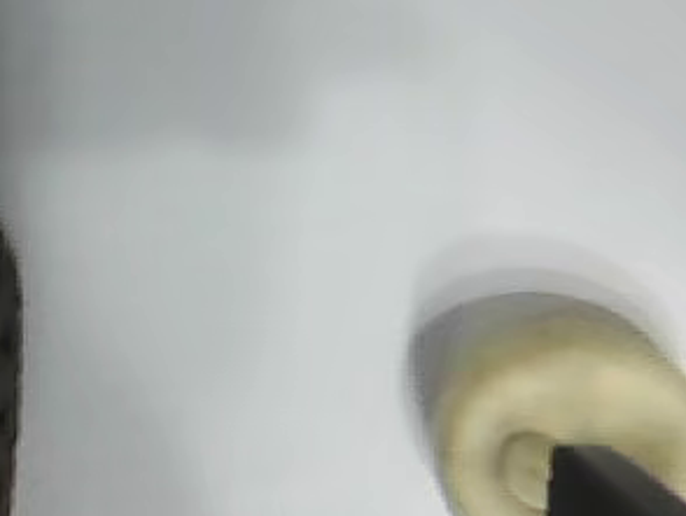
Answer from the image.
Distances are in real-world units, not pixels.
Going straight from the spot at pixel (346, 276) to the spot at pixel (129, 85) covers three inches.
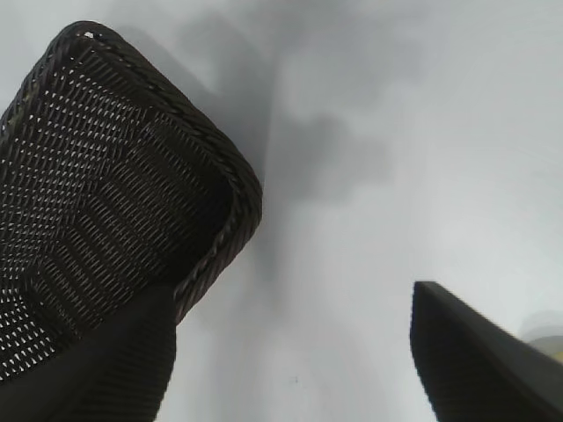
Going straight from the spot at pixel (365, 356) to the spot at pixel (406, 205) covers four inches.
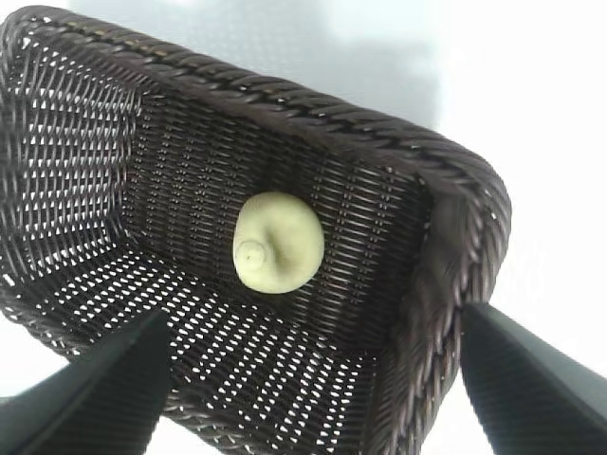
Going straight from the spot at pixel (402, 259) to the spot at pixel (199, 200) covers six inches.
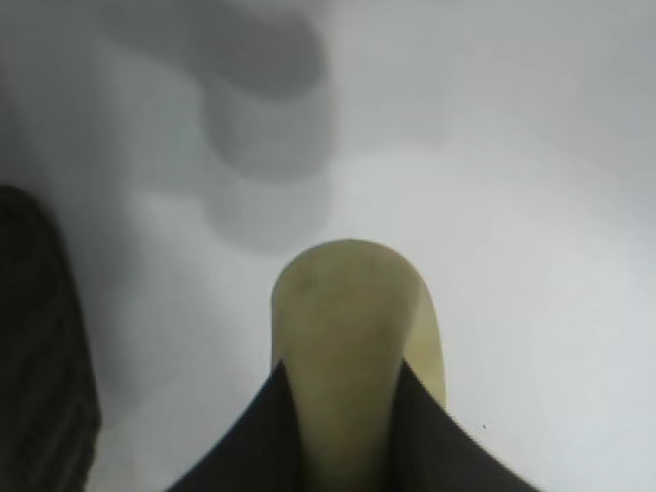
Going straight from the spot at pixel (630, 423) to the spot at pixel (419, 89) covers six inches.
